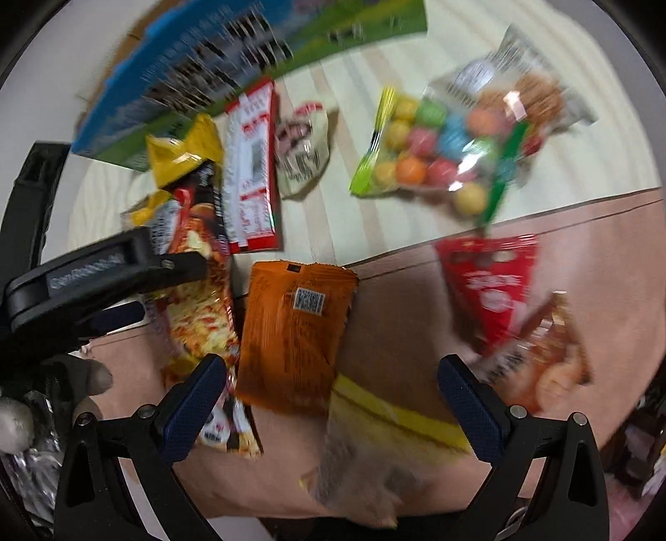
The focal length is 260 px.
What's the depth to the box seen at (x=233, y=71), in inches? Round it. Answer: 6 inches
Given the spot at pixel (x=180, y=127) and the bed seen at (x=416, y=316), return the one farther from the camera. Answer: the spot at pixel (x=180, y=127)
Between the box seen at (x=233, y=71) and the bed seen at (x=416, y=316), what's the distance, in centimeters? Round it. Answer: 24 centimeters
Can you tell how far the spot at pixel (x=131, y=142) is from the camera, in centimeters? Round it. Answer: 20 centimeters
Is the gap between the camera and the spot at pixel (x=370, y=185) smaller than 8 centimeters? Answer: nope
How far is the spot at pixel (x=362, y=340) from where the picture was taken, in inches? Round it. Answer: 6 inches
